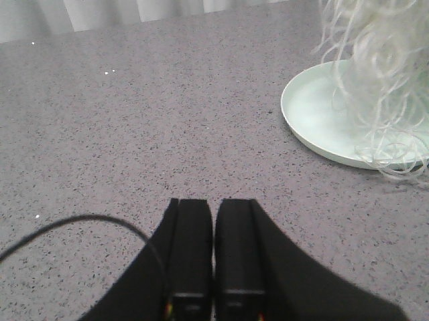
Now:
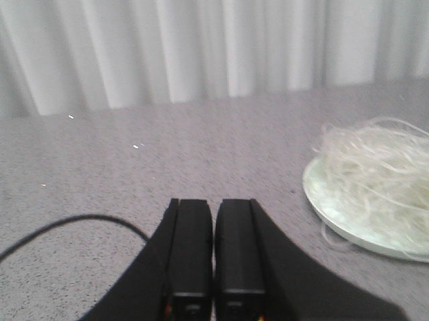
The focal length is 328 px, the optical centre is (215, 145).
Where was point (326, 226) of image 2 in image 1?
[302, 144]
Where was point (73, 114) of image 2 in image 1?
[34, 40]
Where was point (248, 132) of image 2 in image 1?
[225, 51]
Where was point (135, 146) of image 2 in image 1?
[105, 73]
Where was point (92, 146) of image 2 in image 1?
[59, 75]
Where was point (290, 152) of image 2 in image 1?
[269, 71]
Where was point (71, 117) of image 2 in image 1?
[33, 43]
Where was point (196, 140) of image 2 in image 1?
[171, 63]
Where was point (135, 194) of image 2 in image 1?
[110, 124]
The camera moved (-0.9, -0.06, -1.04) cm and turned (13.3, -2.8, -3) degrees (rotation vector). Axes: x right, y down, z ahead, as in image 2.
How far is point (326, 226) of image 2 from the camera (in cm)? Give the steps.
In image 1: (302, 144)
Lens distortion: small
Without the rotation = (302, 144) rotated by (-13.3, 2.8, 3) degrees = (320, 227)
Shift in x = 320 - 326 = -6 px, too small to triangulate
Estimated depth ~ 34.6 cm
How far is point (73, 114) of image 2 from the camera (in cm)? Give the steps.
In image 1: (34, 40)
Lens distortion: small
Without the rotation = (34, 40) rotated by (-13.3, 2.8, 3) degrees = (66, 113)
Shift in x = 66 - 73 = -7 px, too small to triangulate
Estimated depth ~ 69.9 cm
